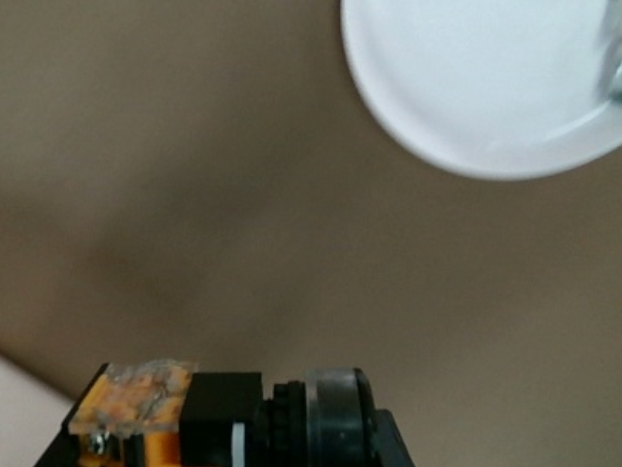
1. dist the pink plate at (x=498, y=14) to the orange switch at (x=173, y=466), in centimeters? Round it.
26 cm.
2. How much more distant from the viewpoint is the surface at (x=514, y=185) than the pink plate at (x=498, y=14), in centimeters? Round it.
5 cm.
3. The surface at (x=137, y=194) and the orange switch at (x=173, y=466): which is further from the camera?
The surface at (x=137, y=194).
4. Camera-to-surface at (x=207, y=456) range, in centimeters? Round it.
12 cm.
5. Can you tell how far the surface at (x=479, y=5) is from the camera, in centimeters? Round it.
29 cm.
